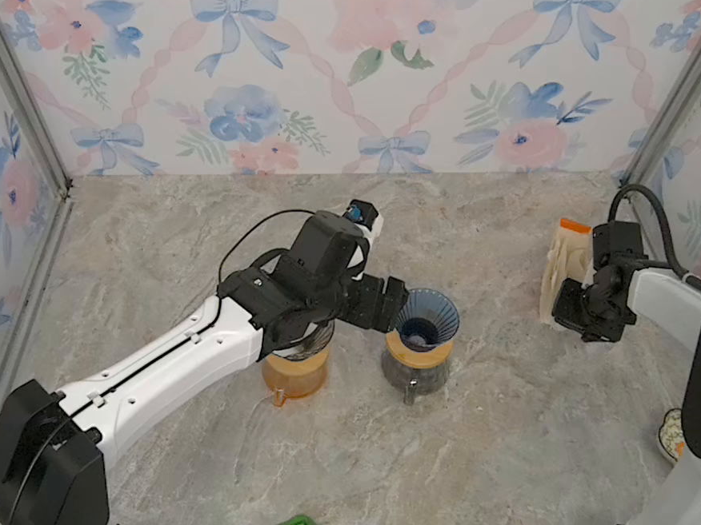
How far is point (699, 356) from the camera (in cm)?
54.7
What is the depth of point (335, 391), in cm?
94.3
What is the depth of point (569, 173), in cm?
125.4
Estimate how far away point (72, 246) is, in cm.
112.9
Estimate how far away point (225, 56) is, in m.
1.05
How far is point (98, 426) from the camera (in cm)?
44.4
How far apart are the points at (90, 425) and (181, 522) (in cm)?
45.2
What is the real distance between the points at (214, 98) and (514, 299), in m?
0.66
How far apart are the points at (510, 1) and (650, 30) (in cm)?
25.6
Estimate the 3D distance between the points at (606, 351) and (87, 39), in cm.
101.9
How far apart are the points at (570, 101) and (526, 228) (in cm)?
25.1
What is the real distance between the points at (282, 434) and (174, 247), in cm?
42.0
